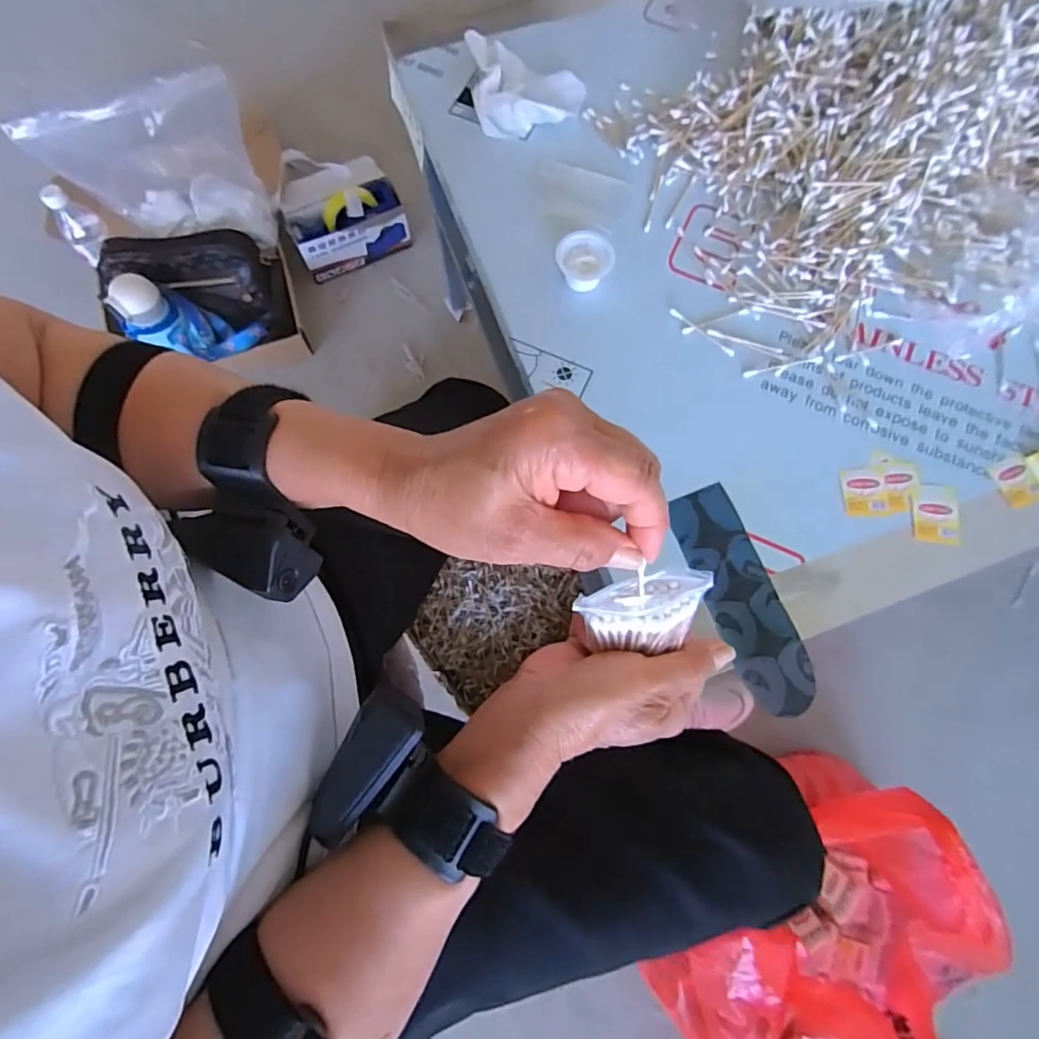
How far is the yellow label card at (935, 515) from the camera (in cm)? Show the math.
Endpoints: (934, 486), (934, 544)
Actual span: about 5.0 cm
Span in pixels = 544 - 486 = 58 px
Focal length: about 540 px
Depth = focal length * actual span / span in pixels = 540 * 5.0 / 58 = 46.6 cm
